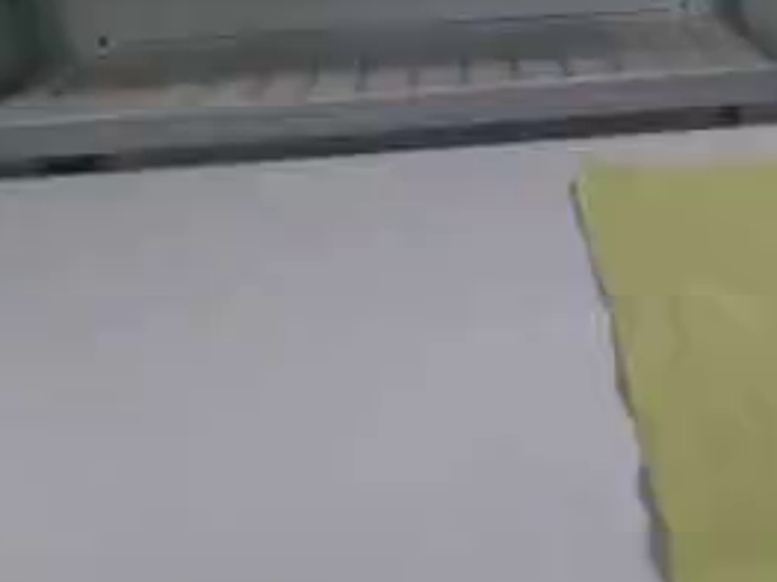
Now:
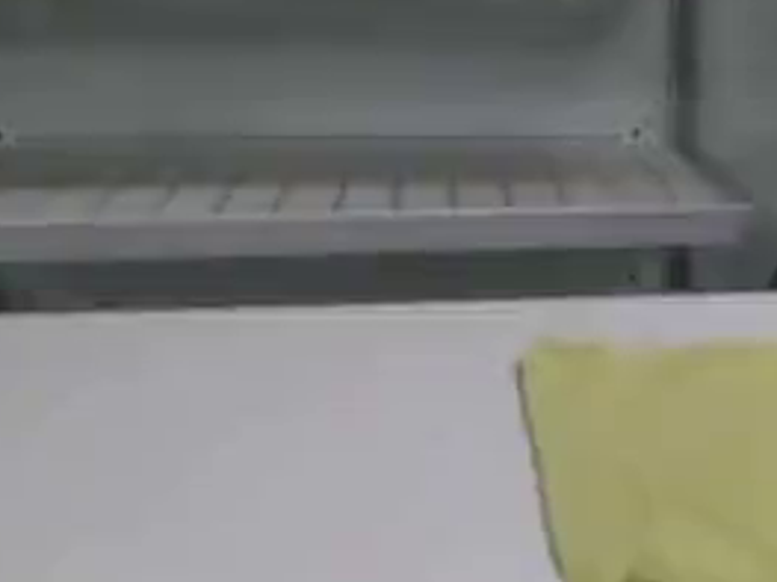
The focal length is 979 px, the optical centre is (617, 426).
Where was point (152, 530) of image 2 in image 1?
[310, 294]
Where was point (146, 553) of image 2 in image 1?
[309, 307]
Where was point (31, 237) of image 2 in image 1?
[150, 126]
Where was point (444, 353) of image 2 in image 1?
[515, 177]
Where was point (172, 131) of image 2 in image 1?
[256, 28]
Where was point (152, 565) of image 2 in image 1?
[315, 312]
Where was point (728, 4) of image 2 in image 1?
out of view
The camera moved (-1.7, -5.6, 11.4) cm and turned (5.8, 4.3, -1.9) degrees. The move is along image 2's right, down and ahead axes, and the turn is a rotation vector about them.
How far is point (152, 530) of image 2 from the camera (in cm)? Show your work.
Match in image 1: (310, 294)
Lens distortion: small
With the camera's turn undone = (310, 294) rotated by (-5.8, -4.3, 1.9) degrees = (233, 380)
Shift in y = 380 - 530 = -150 px
Pixels from centre = 380 - 426 = -46 px
Depth = (focal length * move down - pixels from centre * move ahead) / shift = (979 * (-5.6) - (-46) * 11.4) / (-150) = (-5482.4 - (-524.4)) / (-150) = -4958 / (-150) = 33.1 cm
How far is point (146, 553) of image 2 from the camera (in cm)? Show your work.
Match in image 1: (309, 307)
Lens distortion: small
With the camera's turn undone = (309, 307) rotated by (-5.8, -4.3, 1.9) degrees = (231, 393)
Shift in y = 393 - 553 = -160 px
Pixels from centre = 393 - 426 = -33 px
Depth = (focal length * move down - pixels from centre * move ahead) / shift = (979 * (-5.6) - (-33) * 11.4) / (-160) = (-5482.4 - (-376.2)) / (-160) = -5106.2 / (-160) = 31.9 cm
